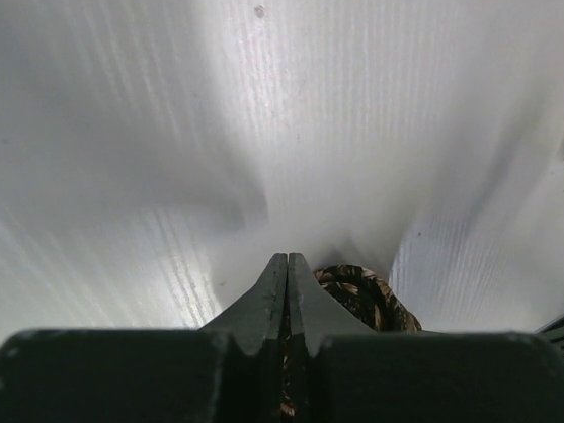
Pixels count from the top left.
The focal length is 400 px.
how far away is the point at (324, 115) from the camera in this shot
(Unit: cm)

The depth is 15.1 cm.

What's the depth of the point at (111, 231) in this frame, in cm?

Roughly 13.8 cm from the viewpoint.

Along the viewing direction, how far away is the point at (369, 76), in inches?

It's 5.9 in away.

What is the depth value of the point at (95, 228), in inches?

Maybe 5.3 in.

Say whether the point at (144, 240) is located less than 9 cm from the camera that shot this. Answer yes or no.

No

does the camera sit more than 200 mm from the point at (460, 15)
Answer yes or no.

No

